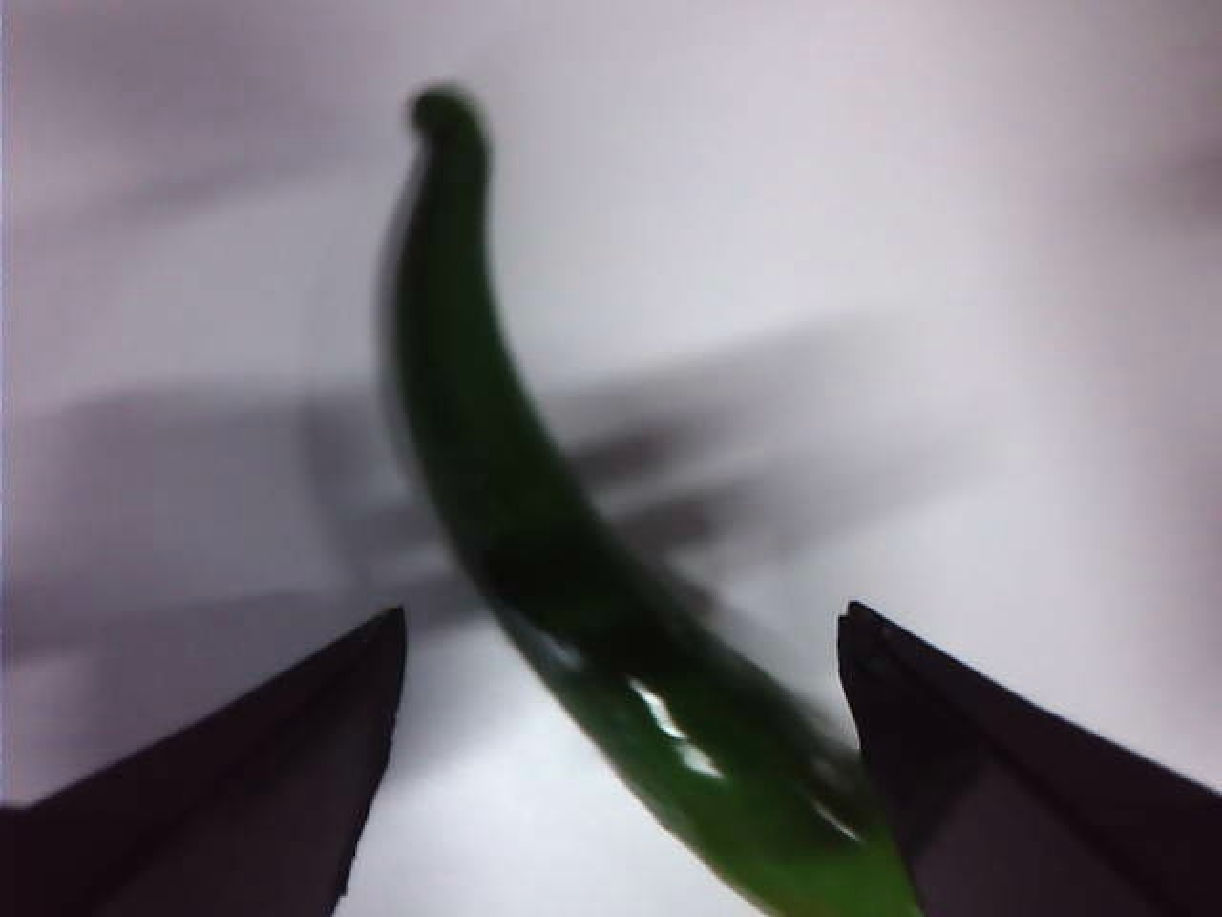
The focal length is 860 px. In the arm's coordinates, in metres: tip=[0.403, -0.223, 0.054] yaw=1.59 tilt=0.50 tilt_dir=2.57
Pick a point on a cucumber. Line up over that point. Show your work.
Cucumber: at (573, 610)
Going straight down, the gripper lands at: (615, 630)
Offset right in the image ≈ -0.007 m
Offset up in the image ≈ 0.003 m
Image right, in the arm's axes = (cos(yaw), sin(yaw)) = (cos(1.59), sin(1.59)) = (-0.019, 1.000)
Image up, in the arm's axes = (-sin(yaw), cos(yaw)) = (-1.000, -0.019)
Move = offset right · image right + offset up · image up = -0.007 · (-0.019, 1.000) + 0.003 · (-1.000, -0.019) = (-0.003, -0.007) m
Goal = tip + move = (0.403, -0.223) + (-0.003, -0.007) = (0.400, -0.230) m
Distance to move = √((-0.003)² + (-0.007)²) = 0.008 m
Already lined up (within 0.02 m)? 0.008 < 0.02, so yes
